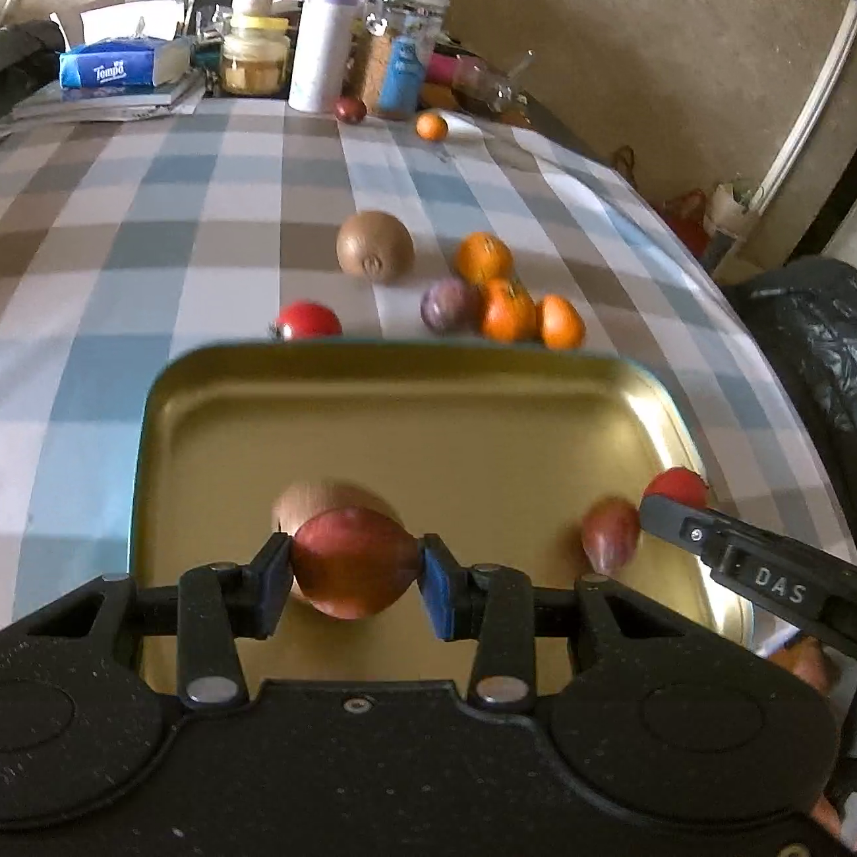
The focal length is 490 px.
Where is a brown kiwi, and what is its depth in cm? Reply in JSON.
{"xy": [375, 245], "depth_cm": 29.0}
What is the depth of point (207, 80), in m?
0.527
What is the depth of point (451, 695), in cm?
5.9
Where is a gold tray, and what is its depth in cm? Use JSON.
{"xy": [488, 447], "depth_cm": 26.1}
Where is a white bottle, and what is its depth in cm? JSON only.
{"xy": [324, 39], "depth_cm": 42.9}
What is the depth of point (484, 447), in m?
0.260
